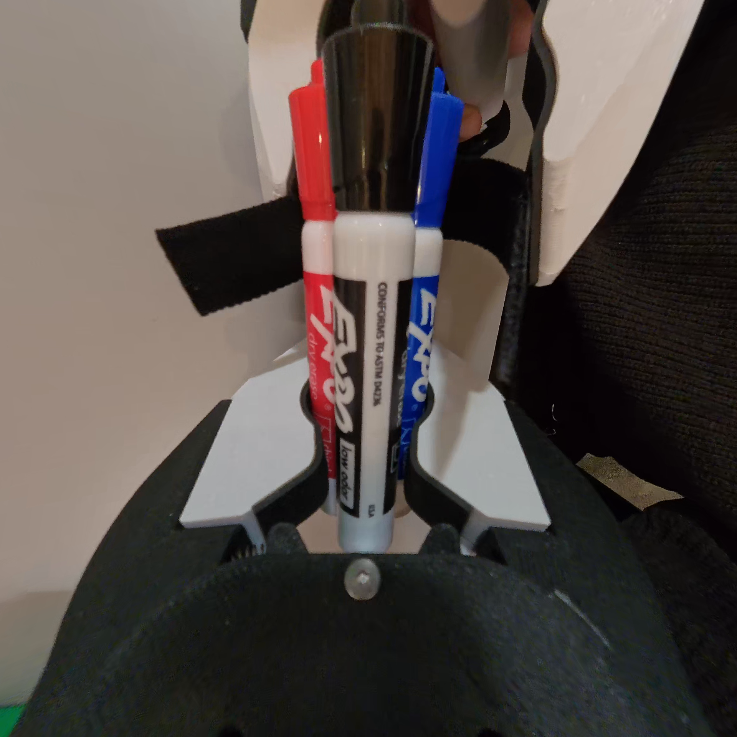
**Ranking the surface at (694,428) and the thicker black marker at (375,131) by distance from the camera, which comes out farther? Reply in plain English.**
Looking at the surface at (694,428) and the thicker black marker at (375,131), the one further back is the surface at (694,428).

**Please tell me whether the black knit sleeve at (658,319) or the blue marker at (437,167) is farther from the camera. Reply in plain English.**
Of the black knit sleeve at (658,319) and the blue marker at (437,167), the more distant from the viewpoint is the black knit sleeve.

**How far does the surface at (54,510) lie from the point of view of this shot? Reply in plain English.**
The surface at (54,510) lies at roughly 176 mm from the camera.

**What is the Euclidean distance between the black knit sleeve at (658,319) and the red marker at (315,179)? Reply in plain English.**
The black knit sleeve at (658,319) and the red marker at (315,179) are 242 mm apart.

**how far away is the black strap at (223,255) from the camera in this shot
Reply in plain English.**
The distance from the camera to the black strap at (223,255) is 70 mm.

**How far does the camera sit from the surface at (326,705)? Reply in plain English.**
The z-distance from the camera to the surface at (326,705) is 38 mm.

**which one closer to camera, the surface at (663,518) or the red marker at (315,179)? Reply in plain English.**
Of the surface at (663,518) and the red marker at (315,179), the one in front from the camera's view is the red marker at (315,179).

**Which object lies further away from the lens, the surface at (248,24) or the surface at (669,304)? Reply in plain English.**
For the surface at (248,24) versus the surface at (669,304), the deeper object is the surface at (669,304).

